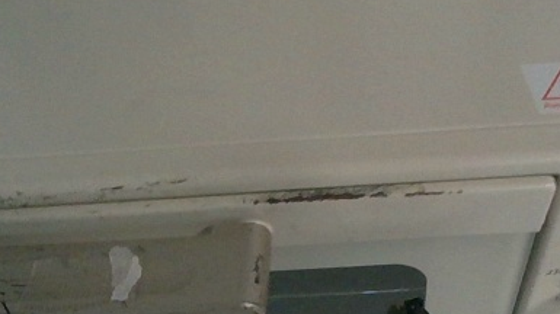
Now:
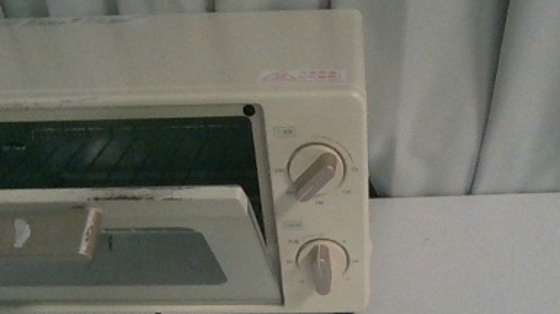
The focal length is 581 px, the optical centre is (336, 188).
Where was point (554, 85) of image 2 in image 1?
out of view
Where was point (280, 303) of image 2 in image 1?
out of view
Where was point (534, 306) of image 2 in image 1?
out of view
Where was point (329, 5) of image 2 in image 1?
out of view
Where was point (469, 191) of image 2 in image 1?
out of view
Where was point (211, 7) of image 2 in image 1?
out of view
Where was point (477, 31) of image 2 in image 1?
out of view
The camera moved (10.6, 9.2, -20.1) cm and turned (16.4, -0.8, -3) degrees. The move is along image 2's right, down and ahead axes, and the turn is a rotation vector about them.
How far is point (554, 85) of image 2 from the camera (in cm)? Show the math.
Same point in image 1: out of view, so can't triangulate
Depth by eye ~ 53.5 cm
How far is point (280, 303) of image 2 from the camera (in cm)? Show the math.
Same point in image 1: out of view, so can't triangulate
Depth by eye ~ 42.1 cm
